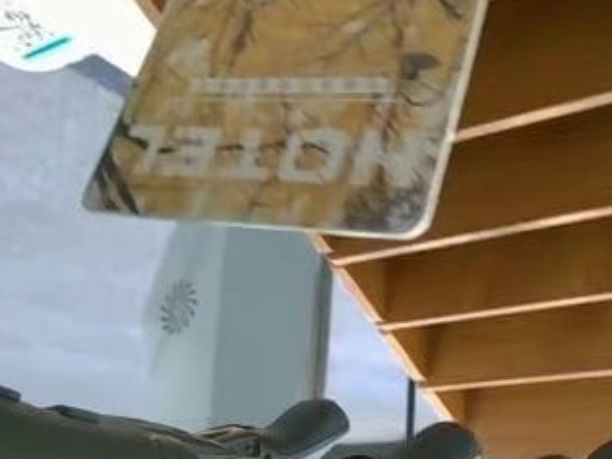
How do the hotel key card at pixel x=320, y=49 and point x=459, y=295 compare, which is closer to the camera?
the hotel key card at pixel x=320, y=49
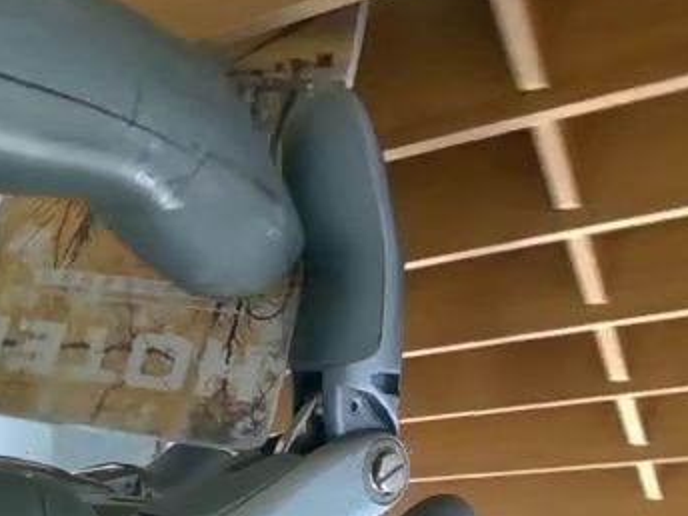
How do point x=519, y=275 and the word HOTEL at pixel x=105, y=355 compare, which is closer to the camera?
the word HOTEL at pixel x=105, y=355
